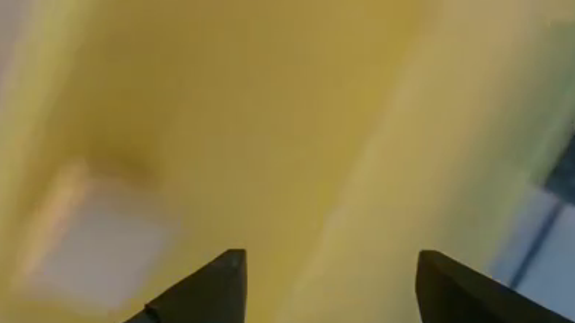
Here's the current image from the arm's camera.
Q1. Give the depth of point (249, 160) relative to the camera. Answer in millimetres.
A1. The distance from the camera to point (249, 160) is 170 mm.

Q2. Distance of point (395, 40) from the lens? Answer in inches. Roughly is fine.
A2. Point (395, 40) lies at roughly 7 in from the camera.

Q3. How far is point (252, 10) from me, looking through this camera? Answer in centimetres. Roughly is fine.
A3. The distance between the lens and point (252, 10) is 15 cm.

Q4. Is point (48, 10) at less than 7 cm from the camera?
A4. Nope

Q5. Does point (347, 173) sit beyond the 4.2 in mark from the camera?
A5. Yep

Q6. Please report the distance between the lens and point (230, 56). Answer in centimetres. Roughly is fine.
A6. The distance from the camera to point (230, 56) is 15 cm.

